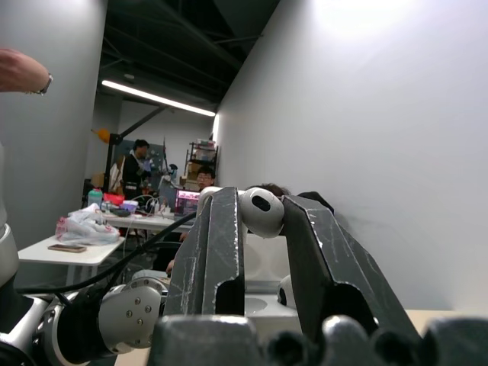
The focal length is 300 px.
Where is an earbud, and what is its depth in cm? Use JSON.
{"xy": [262, 213], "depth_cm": 9.3}
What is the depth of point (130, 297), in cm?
24.6
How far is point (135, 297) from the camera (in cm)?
24.5
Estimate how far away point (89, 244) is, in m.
1.56
